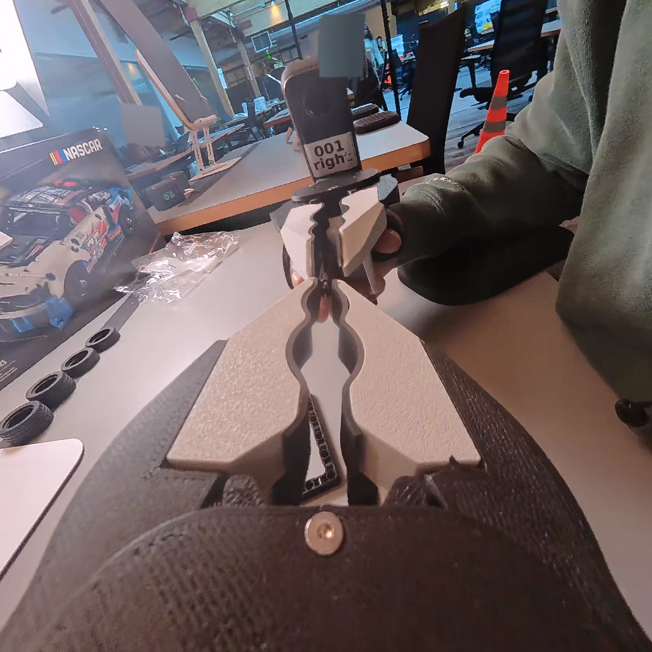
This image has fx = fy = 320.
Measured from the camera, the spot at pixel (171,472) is 64mm away.
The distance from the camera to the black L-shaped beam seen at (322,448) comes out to 239mm.
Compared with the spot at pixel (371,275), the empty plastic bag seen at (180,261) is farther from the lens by 407mm.
